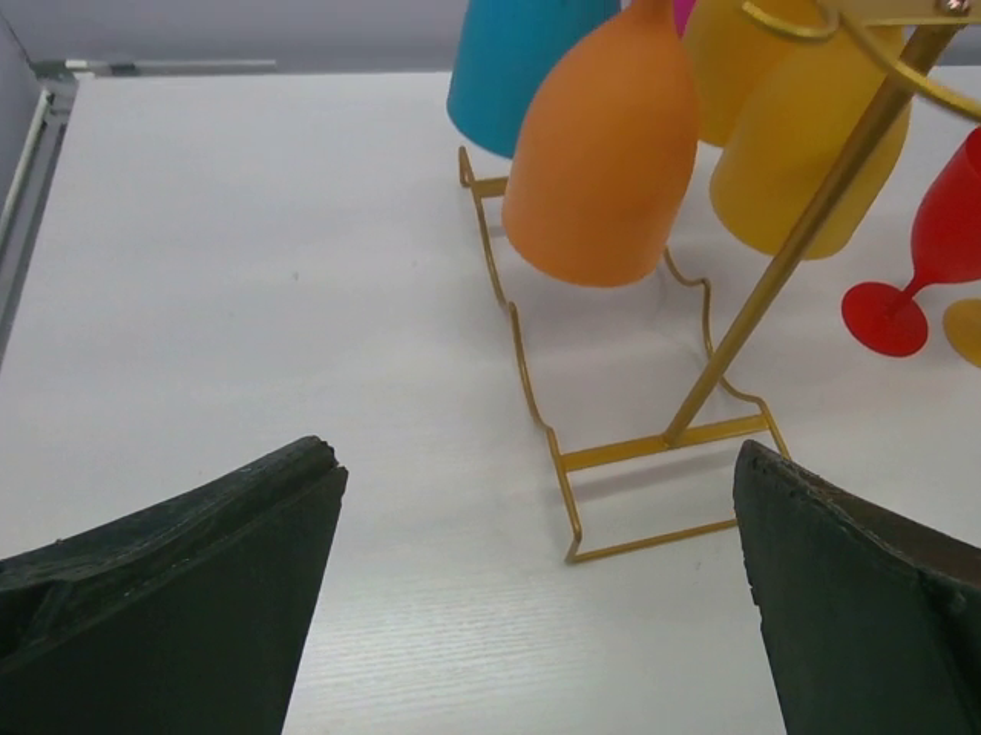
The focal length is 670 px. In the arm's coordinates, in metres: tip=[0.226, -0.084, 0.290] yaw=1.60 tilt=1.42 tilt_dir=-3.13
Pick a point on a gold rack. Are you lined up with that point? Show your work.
Gold rack: pixel (926, 45)
Where the gripper would land if it went straight down: (500, 644)
Offset right in the image ≈ 0.107 m
Offset up in the image ≈ 0.118 m
Image right, in the arm's axes = (cos(yaw), sin(yaw)) = (cos(1.60), sin(1.60)) = (-0.029, 1.000)
Image up, in the arm's axes = (-sin(yaw), cos(yaw)) = (-1.000, -0.029)
Move = offset right * image right + offset up * image up = 0.107 * (-0.029, 1.000) + 0.118 * (-1.000, -0.029) = (-0.121, 0.104) m
Goal = tip + move = (0.226, -0.084) + (-0.121, 0.104) = (0.105, 0.020) m
Distance to move = sqrt((-0.121)^2 + 0.104^2) = 0.160 m
Lined up (within 0.02 m)? 0.160 >= 0.02, so no
